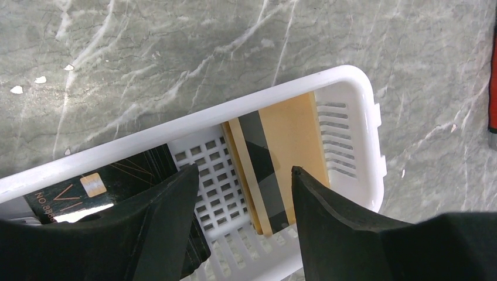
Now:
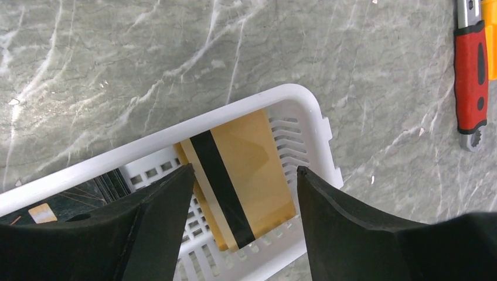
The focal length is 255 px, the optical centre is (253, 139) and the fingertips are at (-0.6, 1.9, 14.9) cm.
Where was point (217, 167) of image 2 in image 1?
[261, 149]
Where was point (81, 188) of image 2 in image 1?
[131, 160]
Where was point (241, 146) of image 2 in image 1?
[285, 129]
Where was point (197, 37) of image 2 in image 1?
[249, 13]
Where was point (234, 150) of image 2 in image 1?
[278, 132]
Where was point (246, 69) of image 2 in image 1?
[294, 51]
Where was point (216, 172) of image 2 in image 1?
[259, 154]
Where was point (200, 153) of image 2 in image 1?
[246, 134]
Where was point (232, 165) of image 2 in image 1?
[276, 148]
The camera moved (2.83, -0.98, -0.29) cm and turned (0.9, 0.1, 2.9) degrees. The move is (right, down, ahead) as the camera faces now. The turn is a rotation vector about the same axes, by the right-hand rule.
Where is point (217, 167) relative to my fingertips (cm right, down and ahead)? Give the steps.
Match in image 1: (261, 149)
Lens distortion: small
Corrected for the turn = (261, 149) rotated by (-0.9, -0.1, -2.9) degrees = (261, 153)
Shift in x = 261 - 217 = 44 px
Pixels from centre = 261 - 253 = 8 px
Depth = (focal length * move right - pixels from centre * move ahead) / shift = (255 * 2.83 - 8 * (-0.29)) / 44 = (721.65 - (-2.32)) / 44 = 723.97 / 44 = 16.5 cm
Right of the camera = (x - centre x) * depth / focal length = (217 - 253) * 16.5 / 255 = -2.3 cm
Down from the camera = (y - centre y) * depth / focal length = (167 - 139) * 16.5 / 255 = 1.8 cm
Offset = (right, down, depth) - fingertips = (-2.3, 1.8, 16.5) - (-0.6, 1.9, 14.9) = (-1.7, -0.1, 1.6) cm
Is that point where the fingertips would close? maybe
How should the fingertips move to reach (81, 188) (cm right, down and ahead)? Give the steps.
Match in image 1: (131, 160)
Lens distortion: small
Corrected for the turn = (131, 160) rotated by (-0.9, -0.1, -2.9) degrees = (132, 170)
Shift in x = 132 - 81 = 51 px
Pixels from centre = 132 - 253 = -121 px
Depth = (focal length * move right - pixels from centre * move ahead) / shift = (255 * 2.83 - (-121) * (-0.29)) / 51 = (721.65 - 35.09) / 51 = 686.56 / 51 = 13.5 cm
Right of the camera = (x - centre x) * depth / focal length = (81 - 253) * 13.5 / 255 = -9.1 cm
Down from the camera = (y - centre y) * depth / focal length = (188 - 139) * 13.5 / 255 = 2.6 cm
Offset = (right, down, depth) - fingertips = (-9.1, 2.6, 13.5) - (-0.6, 1.9, 14.9) = (-8.5, 0.7, -1.4) cm
Is that point where the fingertips would close? no
